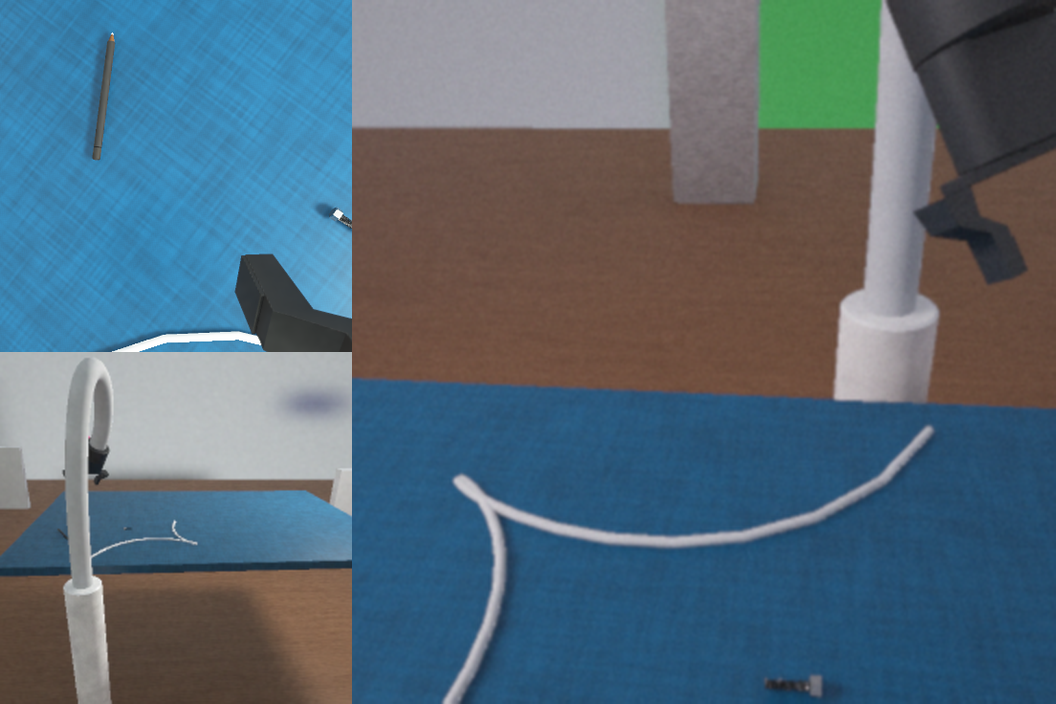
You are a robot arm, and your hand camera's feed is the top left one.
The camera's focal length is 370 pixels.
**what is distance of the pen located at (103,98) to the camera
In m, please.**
0.316

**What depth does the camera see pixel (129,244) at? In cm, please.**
31.4

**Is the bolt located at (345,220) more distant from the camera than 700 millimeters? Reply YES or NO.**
NO

